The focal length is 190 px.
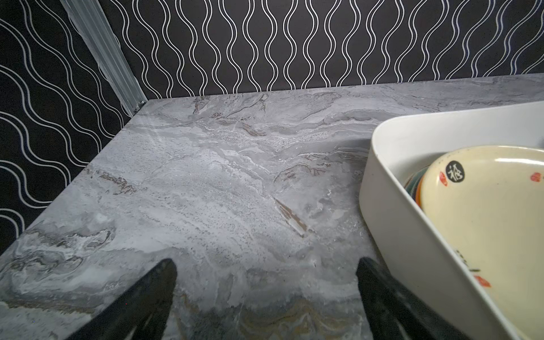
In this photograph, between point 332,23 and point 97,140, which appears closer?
point 97,140

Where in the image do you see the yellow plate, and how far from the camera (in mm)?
[485, 212], 172 mm

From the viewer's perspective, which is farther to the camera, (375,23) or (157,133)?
(375,23)

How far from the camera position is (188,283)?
0.161 metres

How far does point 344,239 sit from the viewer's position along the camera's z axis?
0.177 metres

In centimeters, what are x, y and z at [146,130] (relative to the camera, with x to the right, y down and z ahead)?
(-21.7, -4.9, 34.1)

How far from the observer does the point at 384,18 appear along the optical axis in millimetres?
380

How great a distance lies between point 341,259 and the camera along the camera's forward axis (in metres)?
0.166

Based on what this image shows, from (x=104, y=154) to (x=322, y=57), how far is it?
0.444 metres

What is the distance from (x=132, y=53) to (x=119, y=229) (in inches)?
14.23

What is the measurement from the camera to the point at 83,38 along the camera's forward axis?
13.03 inches

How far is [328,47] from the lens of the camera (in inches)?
16.12

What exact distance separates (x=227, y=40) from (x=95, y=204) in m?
0.345

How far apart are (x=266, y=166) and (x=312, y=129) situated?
0.104 metres

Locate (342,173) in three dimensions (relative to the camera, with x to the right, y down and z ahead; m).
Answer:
(0.092, 0.016, 0.235)

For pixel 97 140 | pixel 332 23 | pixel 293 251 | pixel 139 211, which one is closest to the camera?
pixel 293 251

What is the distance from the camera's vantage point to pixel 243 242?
0.597ft

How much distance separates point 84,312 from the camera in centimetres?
15.1
